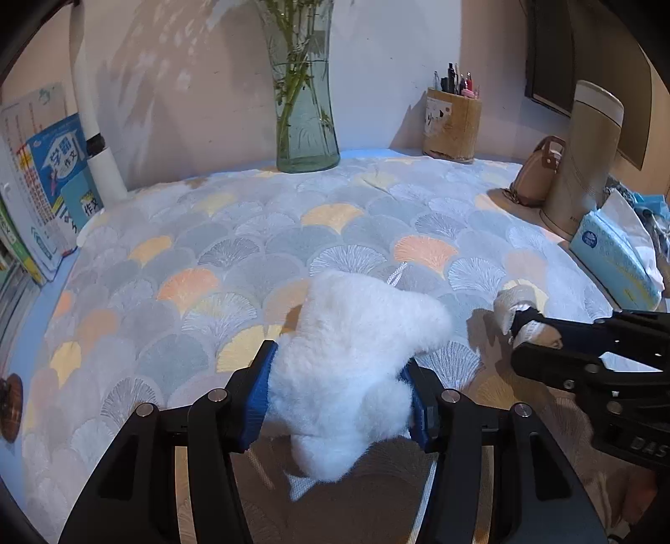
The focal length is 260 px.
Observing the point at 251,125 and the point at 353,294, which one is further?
the point at 251,125

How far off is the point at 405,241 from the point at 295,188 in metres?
0.151

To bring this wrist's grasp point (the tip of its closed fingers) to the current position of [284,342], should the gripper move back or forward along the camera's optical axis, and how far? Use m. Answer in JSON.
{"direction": "back", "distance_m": 0.024}

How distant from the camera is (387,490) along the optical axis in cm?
8.8

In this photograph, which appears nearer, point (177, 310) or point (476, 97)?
point (177, 310)

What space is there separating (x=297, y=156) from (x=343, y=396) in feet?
1.080

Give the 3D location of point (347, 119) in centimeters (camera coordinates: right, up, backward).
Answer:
(2.5, 26.6, -36.8)

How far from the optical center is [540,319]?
0.365 feet

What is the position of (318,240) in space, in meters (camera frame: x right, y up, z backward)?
(-0.012, 0.033, -0.216)

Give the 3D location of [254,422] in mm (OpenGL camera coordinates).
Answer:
(-26, -48, -74)

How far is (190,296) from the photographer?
0.177 metres

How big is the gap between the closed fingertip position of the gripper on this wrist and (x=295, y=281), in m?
0.068

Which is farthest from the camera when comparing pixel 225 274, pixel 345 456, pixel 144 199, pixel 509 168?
pixel 509 168

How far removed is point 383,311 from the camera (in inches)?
3.83

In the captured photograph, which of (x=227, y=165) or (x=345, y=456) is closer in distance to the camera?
(x=345, y=456)

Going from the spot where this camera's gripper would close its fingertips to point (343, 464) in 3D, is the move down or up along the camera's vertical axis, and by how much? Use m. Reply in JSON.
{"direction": "down", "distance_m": 0.032}

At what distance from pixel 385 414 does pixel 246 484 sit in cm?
8.3

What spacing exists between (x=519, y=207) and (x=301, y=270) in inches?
11.31

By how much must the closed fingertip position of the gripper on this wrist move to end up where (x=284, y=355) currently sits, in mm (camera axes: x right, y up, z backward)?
(-19, 4, 33)

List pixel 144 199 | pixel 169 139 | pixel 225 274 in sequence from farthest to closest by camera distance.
1. pixel 169 139
2. pixel 144 199
3. pixel 225 274

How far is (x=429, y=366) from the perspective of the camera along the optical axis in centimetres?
13.4

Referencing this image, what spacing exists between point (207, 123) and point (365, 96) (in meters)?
0.262

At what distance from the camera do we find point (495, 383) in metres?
0.121

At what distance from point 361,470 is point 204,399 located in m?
0.080

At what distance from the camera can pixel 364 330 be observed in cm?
9.4

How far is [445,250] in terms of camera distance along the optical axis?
0.668 ft

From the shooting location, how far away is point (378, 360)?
0.089 m
